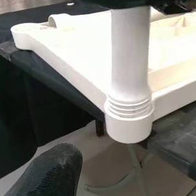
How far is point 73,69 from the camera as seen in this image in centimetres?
37.0

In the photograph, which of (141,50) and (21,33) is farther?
(21,33)

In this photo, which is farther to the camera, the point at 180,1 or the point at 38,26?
the point at 38,26

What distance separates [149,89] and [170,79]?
3.25 inches

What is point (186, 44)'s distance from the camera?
0.460 meters

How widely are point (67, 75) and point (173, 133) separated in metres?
0.185

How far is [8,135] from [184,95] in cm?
68.5

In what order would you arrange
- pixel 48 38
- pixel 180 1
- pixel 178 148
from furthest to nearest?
pixel 48 38 → pixel 178 148 → pixel 180 1

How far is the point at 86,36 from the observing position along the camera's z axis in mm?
485

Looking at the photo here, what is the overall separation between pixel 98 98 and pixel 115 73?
0.250 feet

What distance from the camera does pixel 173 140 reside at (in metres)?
0.278

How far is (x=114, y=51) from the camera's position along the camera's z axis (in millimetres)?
244

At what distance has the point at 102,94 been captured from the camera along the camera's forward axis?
1.026 feet

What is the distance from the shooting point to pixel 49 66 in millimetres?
456

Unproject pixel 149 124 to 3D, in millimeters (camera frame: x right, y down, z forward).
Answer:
(55, 27, 273)

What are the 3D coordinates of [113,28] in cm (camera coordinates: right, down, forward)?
(1.4, -6.0, 23.3)

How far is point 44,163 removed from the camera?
0.270 ft
